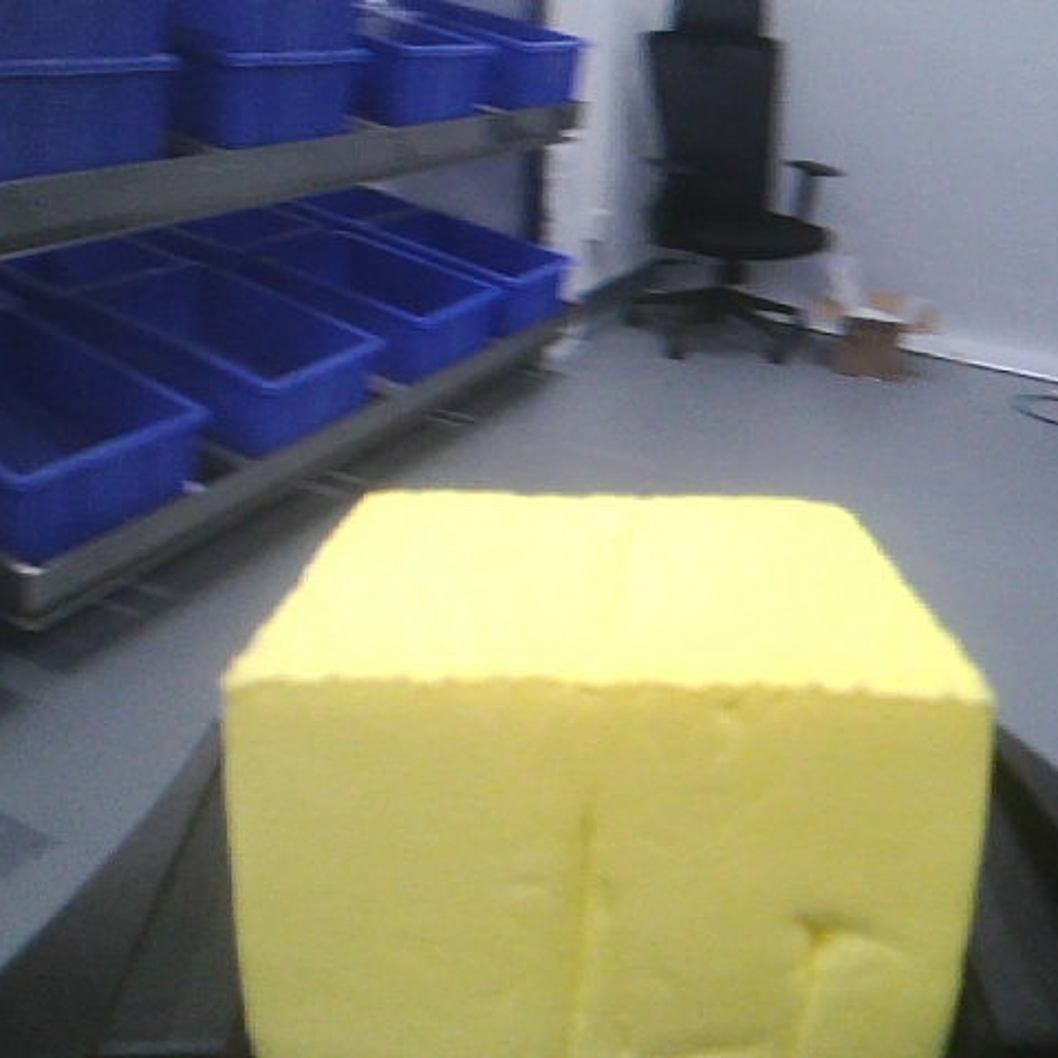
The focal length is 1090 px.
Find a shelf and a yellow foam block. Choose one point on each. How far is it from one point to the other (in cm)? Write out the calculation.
Shelf: pixel (225, 186), depth ≈ 177.8 cm
Yellow foam block: pixel (609, 772), depth ≈ 7.7 cm
Gap in the image plane ≈ 79.3 cm
Depth gap = 177.8 - 7.7 = 170.1 cm
Distance = √(gap in the image plane² + depth gap²) = √(79.3² + 170.1²) = 187.7 cm
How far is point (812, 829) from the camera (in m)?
0.08
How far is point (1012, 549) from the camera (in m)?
2.42
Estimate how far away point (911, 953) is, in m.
0.08
